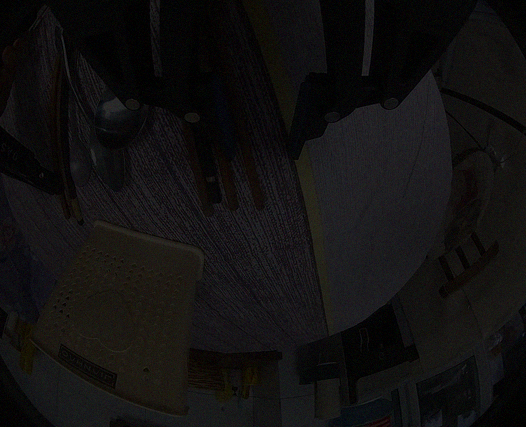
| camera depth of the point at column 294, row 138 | 0.100 meters |
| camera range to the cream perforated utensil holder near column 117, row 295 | 0.118 meters |
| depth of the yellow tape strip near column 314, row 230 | 0.173 meters |
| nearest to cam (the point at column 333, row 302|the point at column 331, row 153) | the point at column 331, row 153 |
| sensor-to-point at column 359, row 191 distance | 0.149 meters |
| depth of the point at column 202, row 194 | 0.143 meters |
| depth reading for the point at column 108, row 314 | 0.101 meters |
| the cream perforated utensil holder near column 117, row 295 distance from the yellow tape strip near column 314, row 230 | 0.177 meters |
